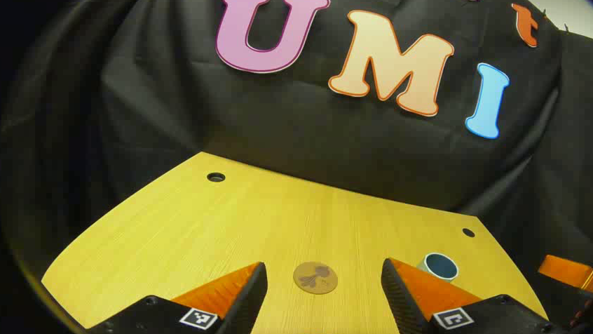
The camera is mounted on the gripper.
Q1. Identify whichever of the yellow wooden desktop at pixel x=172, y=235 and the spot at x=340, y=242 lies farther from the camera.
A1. My answer is the spot at x=340, y=242.

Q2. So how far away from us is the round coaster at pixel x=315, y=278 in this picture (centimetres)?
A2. The camera is 36.8 cm from the round coaster at pixel x=315, y=278.

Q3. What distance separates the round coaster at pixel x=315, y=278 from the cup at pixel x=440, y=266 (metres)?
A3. Somewhere around 0.248 m.

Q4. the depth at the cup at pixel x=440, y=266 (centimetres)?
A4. Depth: 32.9 cm.

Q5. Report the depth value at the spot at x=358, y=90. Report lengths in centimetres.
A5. The spot at x=358, y=90 sits about 58.2 cm away.

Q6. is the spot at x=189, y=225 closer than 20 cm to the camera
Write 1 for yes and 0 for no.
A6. 0

